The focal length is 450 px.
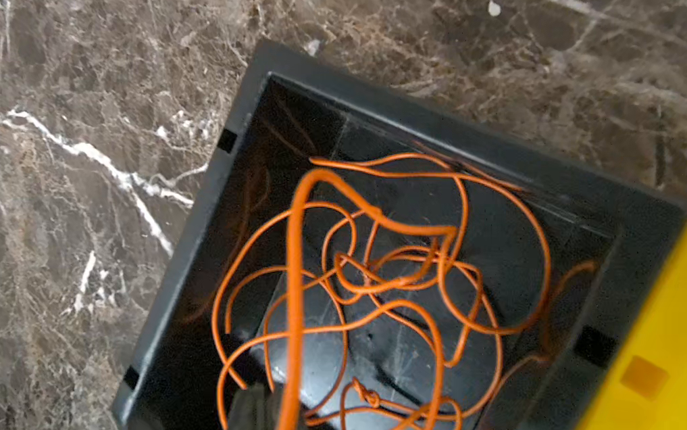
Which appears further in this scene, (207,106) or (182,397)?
(207,106)

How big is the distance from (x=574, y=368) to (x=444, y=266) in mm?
83

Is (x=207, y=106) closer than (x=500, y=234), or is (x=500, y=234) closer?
(x=500, y=234)

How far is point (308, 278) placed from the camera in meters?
0.220

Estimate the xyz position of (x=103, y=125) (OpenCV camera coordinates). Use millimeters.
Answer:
(-160, -55, 275)

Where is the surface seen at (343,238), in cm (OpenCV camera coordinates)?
(-0.2, 0.9, 21.4)

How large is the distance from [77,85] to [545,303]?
299 mm

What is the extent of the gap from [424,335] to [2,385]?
30.8 cm

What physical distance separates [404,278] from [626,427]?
0.099m

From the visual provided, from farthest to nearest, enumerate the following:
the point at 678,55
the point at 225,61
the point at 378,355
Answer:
the point at 225,61 → the point at 378,355 → the point at 678,55

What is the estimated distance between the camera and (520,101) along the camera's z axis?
0.632ft

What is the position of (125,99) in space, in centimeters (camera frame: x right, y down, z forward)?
(-14.2, -7.0, 26.8)

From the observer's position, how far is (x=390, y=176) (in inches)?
8.16

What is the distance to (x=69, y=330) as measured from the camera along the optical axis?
0.284 m

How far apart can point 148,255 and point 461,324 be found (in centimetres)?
17.5

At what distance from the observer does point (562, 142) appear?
0.617 ft

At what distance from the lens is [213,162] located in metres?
0.150

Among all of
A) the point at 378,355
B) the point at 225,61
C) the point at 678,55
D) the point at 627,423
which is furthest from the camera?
the point at 225,61

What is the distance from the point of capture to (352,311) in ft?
0.704

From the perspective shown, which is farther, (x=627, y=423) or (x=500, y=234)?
(x=500, y=234)

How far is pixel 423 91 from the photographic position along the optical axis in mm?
205

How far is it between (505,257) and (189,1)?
211 mm

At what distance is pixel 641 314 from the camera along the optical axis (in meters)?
0.113
